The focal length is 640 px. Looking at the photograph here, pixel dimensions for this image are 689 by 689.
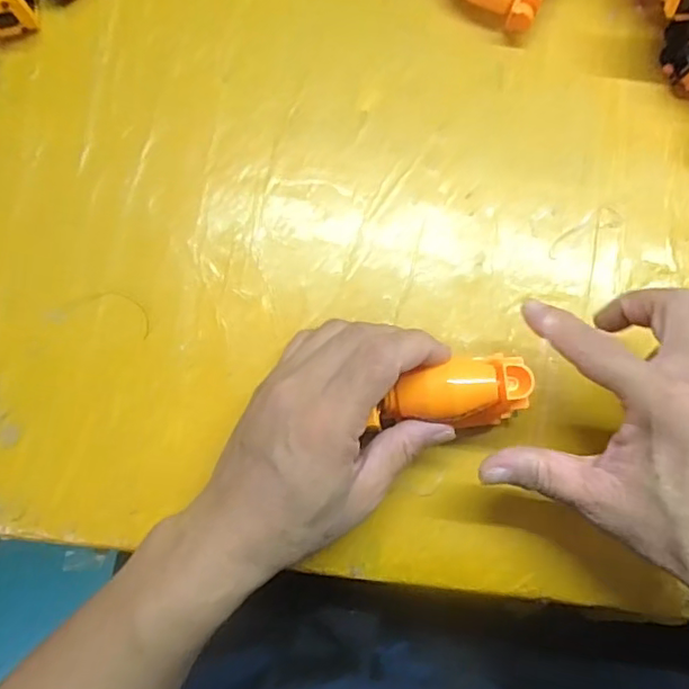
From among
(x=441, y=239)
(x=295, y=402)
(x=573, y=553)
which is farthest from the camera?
(x=441, y=239)

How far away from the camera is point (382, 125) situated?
395 mm

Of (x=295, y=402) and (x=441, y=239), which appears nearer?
(x=295, y=402)

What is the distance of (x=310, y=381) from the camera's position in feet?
0.990

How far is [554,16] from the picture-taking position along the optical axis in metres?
0.407

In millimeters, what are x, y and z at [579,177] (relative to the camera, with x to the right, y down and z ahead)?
(145, -102, 389)

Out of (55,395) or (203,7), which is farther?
(203,7)

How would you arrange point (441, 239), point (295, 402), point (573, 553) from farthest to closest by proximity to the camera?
point (441, 239) > point (573, 553) > point (295, 402)

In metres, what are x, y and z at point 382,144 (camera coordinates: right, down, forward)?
(0.024, -0.121, 0.393)

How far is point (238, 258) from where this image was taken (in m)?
0.383

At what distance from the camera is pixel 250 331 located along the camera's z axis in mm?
376

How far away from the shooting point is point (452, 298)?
0.376 m

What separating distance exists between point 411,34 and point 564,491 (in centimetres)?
29.3

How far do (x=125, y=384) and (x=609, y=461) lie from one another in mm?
264

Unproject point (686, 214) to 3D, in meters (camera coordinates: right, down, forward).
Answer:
(0.210, -0.079, 0.384)

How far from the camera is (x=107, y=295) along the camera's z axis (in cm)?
38.1

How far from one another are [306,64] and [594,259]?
0.703 feet

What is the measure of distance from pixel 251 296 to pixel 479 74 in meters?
0.198

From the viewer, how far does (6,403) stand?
1.207 ft

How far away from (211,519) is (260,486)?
0.033 metres

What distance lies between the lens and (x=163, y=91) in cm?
40.2

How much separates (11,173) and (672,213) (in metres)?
0.399

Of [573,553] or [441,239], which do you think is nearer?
[573,553]
